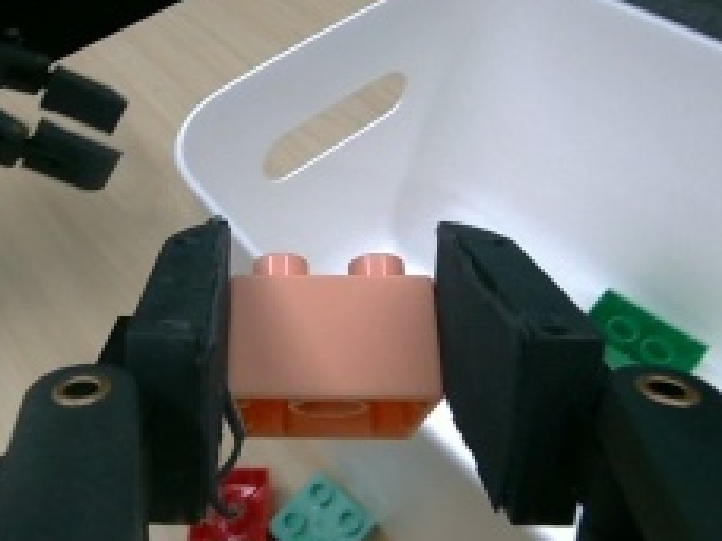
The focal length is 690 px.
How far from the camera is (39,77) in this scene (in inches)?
12.66

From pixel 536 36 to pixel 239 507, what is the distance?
0.24 metres

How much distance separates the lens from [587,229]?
0.35 m

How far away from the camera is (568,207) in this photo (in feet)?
1.16

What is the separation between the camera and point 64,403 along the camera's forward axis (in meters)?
0.06

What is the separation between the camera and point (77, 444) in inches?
2.31

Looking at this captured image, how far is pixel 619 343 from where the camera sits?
0.32 metres

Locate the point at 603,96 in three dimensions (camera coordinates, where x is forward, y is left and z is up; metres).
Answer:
(0.302, -0.102, 0.074)

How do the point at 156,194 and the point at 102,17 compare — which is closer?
the point at 156,194

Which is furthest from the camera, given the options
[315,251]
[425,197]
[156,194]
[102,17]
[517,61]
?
[102,17]

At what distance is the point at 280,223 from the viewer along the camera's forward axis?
12.39 inches

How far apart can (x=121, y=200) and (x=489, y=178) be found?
0.724 ft

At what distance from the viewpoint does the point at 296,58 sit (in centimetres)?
26.4

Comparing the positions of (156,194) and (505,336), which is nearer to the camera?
(505,336)

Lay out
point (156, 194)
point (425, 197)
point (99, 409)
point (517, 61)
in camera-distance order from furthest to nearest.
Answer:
1. point (156, 194)
2. point (425, 197)
3. point (517, 61)
4. point (99, 409)

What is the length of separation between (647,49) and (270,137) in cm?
15.0

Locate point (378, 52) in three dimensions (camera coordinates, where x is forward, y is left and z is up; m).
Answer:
(0.295, -0.007, 0.095)

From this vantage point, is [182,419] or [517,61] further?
[517,61]

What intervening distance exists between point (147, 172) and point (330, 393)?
14.56 inches

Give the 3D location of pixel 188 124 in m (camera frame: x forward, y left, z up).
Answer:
(0.235, 0.061, 0.051)

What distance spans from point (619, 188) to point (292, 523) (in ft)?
0.67

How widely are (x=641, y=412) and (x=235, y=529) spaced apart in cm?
24.1

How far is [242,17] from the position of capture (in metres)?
0.54
